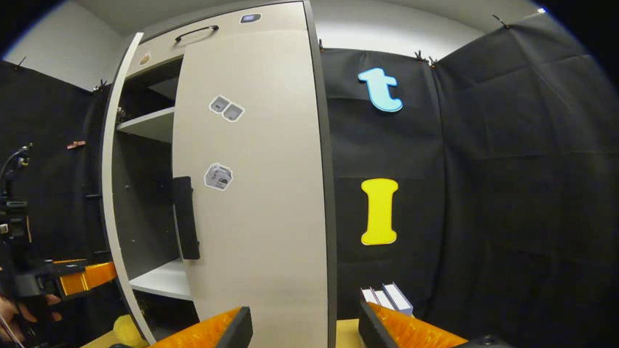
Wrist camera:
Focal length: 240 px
1. Depth of the point at (384, 140) from the viewer in m? Roughly is fine.
0.97 meters
2. Which one's further back, the point at (123, 324) or the point at (447, 275)?
the point at (447, 275)
3. Am I right that the point at (203, 70) is closer to the camera than the point at (358, 65), or not? Yes or no?
yes
4. Camera distance of the point at (330, 46) in m? Roughly is fine.
1.10 meters
5. Estimate how far from the lens the point at (280, 137) is. I need it in m. Roughly is fine.
0.37 meters
